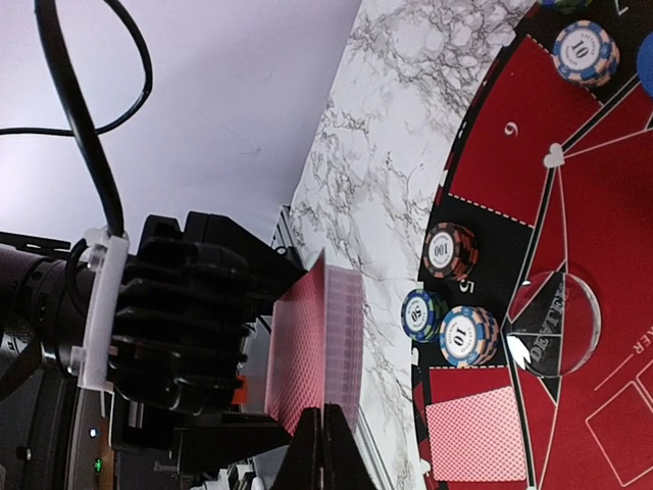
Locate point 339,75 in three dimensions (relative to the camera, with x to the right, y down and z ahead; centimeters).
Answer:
(3.3, -26.6, 51.9)

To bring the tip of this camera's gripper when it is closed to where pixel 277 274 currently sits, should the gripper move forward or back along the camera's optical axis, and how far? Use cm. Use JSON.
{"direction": "forward", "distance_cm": 6.3}

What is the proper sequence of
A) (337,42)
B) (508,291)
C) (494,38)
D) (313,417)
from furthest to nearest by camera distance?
(337,42) > (494,38) > (508,291) > (313,417)

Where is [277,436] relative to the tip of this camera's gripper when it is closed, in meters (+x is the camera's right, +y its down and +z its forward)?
(-0.018, 0.029, 0.038)

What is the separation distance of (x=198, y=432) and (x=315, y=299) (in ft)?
0.227

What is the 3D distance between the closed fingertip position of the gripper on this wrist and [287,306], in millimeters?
73

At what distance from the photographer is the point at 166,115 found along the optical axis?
54.7 centimetres

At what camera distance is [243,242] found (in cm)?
15.0

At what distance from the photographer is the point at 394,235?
1.106 feet

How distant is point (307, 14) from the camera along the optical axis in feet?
1.640

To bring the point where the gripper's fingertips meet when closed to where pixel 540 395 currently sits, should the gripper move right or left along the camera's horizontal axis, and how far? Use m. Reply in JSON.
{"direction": "right", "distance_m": 0.129}

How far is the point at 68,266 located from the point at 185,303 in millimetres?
102

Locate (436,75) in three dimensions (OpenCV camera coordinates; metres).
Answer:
(0.112, -0.159, 0.298)

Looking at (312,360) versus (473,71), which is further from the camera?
(473,71)

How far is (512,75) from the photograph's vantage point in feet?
0.687

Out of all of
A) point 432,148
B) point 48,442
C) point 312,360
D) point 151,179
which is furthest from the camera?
point 48,442

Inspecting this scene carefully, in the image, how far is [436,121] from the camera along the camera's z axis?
0.961 feet

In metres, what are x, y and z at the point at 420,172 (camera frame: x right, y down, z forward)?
(0.094, -0.064, 0.309)

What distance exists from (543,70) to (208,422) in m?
0.276

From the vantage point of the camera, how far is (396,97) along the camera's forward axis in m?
0.359

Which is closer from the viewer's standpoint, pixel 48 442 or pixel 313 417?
pixel 313 417

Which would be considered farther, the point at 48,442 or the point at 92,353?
the point at 48,442

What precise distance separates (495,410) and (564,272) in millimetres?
99

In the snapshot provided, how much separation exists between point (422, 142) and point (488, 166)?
9.2 centimetres

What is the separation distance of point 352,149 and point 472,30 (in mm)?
226

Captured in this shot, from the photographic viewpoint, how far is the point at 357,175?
1.397ft

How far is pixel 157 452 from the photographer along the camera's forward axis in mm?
113
